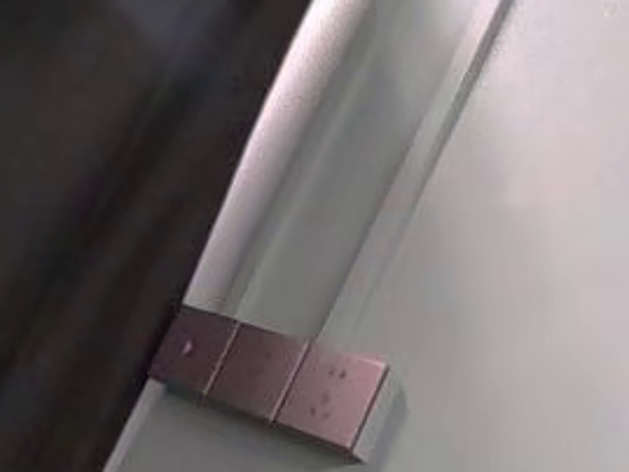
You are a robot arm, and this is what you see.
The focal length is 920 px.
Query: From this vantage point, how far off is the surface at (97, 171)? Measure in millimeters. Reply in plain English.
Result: The surface at (97, 171) appears at a camera distance of 937 millimeters.
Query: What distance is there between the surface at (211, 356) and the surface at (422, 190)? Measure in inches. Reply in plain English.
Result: In the real scene, the surface at (211, 356) and the surface at (422, 190) are separated by 11 inches, point to point.
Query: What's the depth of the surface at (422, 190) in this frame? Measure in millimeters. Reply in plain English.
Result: The surface at (422, 190) has a depth from the camera of 971 millimeters.
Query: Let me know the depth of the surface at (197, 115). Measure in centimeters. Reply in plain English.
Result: The surface at (197, 115) appears at a camera distance of 102 centimeters.
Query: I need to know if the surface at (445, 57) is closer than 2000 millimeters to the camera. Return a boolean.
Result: true
